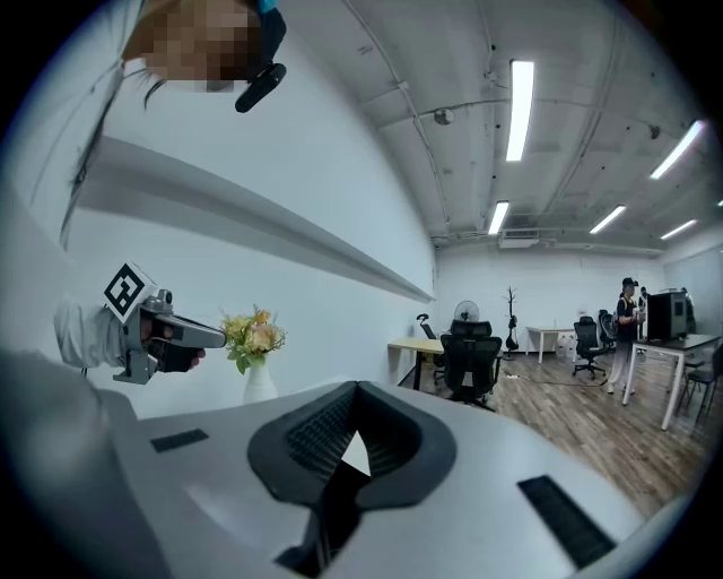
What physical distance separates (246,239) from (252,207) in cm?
13.0

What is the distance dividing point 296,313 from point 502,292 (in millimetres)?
4361

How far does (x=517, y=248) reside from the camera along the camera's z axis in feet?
10.343

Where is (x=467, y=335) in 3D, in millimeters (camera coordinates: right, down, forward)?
(822, 309, 1193)

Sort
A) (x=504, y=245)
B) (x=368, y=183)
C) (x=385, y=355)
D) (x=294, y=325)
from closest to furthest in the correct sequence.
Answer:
(x=294, y=325), (x=368, y=183), (x=385, y=355), (x=504, y=245)

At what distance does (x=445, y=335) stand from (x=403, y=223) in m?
1.354

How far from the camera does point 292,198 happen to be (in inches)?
24.18

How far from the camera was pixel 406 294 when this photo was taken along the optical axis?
235.9cm

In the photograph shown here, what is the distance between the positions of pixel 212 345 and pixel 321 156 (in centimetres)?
98.2

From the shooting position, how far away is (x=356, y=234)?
1.024 metres

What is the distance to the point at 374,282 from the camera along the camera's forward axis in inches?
61.03

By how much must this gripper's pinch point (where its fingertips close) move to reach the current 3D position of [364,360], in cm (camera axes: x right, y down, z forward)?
(2.5, 48.8, 127.1)

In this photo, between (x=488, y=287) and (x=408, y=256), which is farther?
(x=488, y=287)

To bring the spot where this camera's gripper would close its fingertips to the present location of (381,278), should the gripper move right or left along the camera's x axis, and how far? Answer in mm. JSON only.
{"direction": "right", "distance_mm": 197}

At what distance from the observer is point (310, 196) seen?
69.8cm

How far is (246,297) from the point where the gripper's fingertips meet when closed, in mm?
678

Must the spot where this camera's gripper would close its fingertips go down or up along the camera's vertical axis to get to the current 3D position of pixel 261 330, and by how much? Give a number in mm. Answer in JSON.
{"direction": "down", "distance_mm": 34}

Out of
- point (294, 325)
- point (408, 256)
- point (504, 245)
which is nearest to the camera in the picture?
point (294, 325)

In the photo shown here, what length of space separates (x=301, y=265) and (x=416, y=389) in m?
1.881

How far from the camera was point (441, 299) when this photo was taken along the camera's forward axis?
4.130 meters

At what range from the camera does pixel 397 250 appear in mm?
1657

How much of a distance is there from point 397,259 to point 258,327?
4.826 ft

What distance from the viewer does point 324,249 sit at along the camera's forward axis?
999 millimetres

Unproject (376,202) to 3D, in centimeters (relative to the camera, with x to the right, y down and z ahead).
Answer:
(12.0, -76.1, 129.0)

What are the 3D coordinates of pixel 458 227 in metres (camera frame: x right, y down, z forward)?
(2.241, -1.588, 3.515)

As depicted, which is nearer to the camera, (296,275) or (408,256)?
(296,275)

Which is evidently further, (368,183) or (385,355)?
(385,355)
